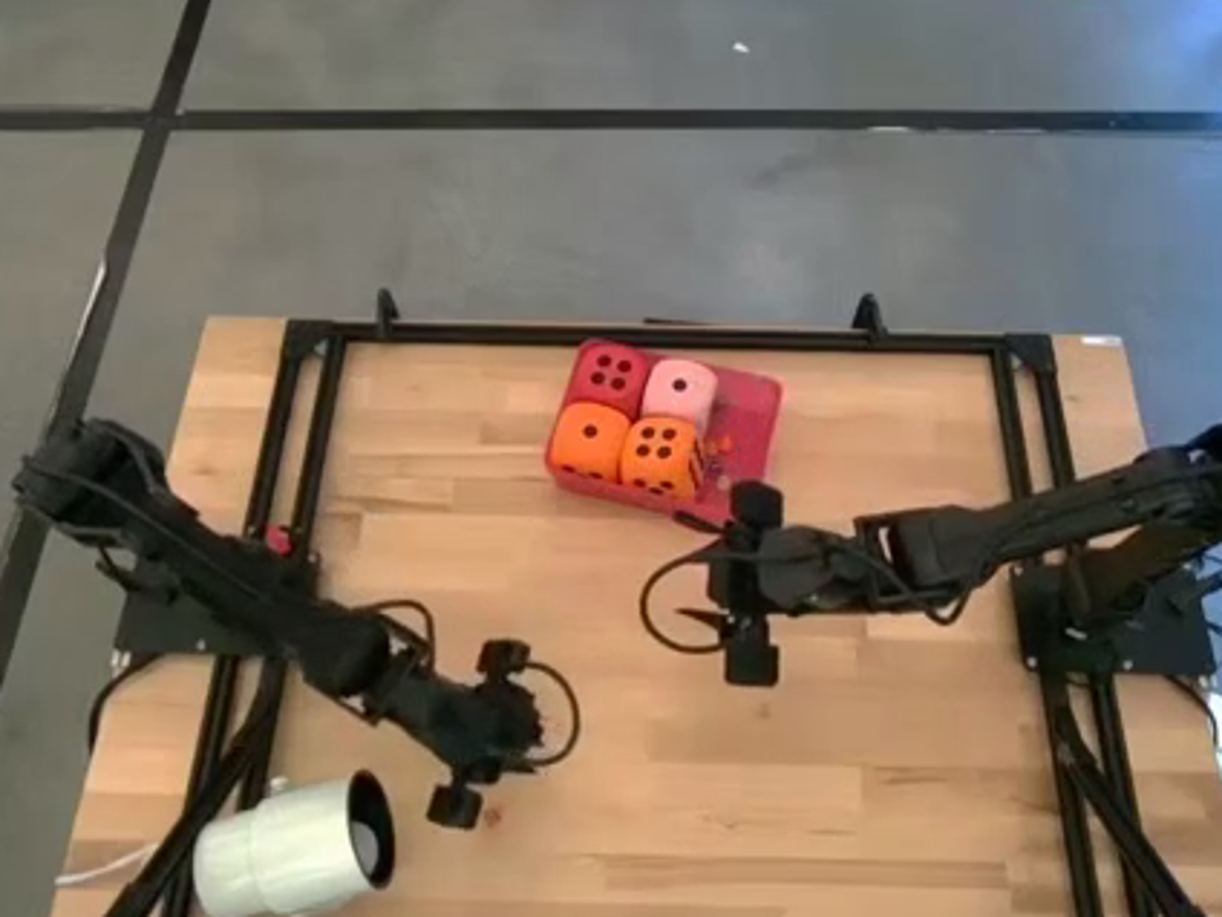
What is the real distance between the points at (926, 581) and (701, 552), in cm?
23.6
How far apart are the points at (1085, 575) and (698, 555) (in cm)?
38.1
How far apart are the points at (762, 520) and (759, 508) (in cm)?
1.1
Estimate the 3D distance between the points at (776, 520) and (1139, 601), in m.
0.366
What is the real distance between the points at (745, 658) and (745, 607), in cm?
6.7
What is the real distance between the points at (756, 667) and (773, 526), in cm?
13.3
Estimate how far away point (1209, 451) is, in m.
0.710
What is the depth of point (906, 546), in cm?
74.3
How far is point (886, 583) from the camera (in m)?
0.732
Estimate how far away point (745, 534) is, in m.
0.847
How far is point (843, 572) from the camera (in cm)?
72.2
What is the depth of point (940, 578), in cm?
72.3
